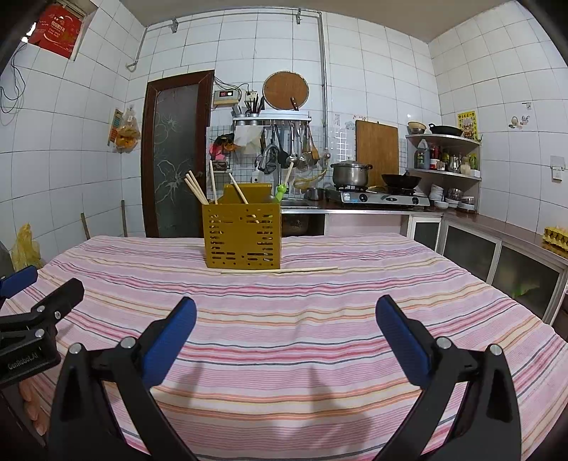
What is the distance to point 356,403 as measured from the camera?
138 mm

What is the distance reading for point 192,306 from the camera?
101 millimetres

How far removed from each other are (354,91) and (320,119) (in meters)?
0.446

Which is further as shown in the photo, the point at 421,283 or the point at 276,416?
the point at 421,283

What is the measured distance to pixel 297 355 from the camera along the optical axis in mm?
205

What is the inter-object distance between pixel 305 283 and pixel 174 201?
1.680 metres

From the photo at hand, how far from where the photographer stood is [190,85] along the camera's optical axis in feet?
4.682

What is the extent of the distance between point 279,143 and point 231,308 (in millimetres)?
1478

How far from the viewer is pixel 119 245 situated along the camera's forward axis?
49.9 centimetres

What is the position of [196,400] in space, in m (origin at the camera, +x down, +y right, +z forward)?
(0.146, -0.077, 0.137)

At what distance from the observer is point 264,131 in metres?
1.526

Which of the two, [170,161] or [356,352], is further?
[170,161]

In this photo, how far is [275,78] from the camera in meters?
1.454

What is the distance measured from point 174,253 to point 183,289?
0.607 feet

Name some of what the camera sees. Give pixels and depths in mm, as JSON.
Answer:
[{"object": "green-topped utensil", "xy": [281, 190], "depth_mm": 445}]

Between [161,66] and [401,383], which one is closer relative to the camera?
[401,383]

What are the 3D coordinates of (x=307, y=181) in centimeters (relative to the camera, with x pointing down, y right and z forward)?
(-40.3, 17.9, 166.4)

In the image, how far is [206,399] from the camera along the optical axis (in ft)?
0.461
